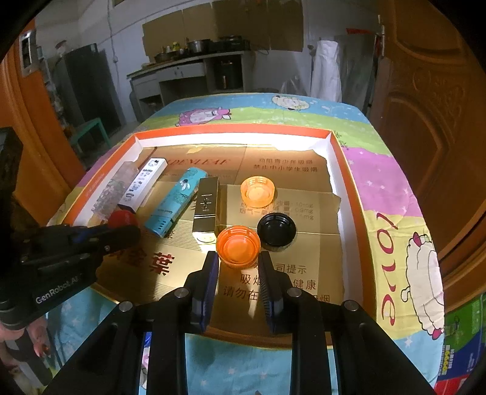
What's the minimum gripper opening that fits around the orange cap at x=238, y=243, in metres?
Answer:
approximately 0.030 metres
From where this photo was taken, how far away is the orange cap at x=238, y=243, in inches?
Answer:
approximately 5.1 inches
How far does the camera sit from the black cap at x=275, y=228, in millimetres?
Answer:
approximately 142 millimetres
